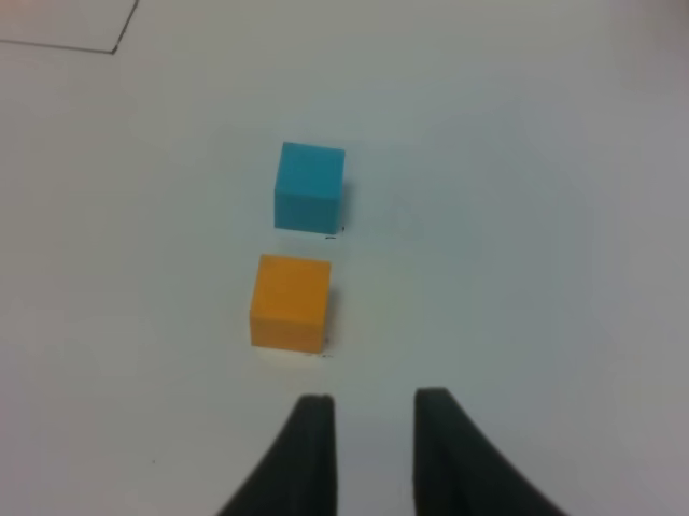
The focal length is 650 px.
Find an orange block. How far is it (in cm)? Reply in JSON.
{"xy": [293, 285], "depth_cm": 35.6}
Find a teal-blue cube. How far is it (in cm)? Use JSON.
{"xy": [309, 172], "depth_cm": 40.0}
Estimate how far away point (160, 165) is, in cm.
44.8
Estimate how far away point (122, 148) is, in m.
0.454
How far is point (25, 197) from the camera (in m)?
0.426
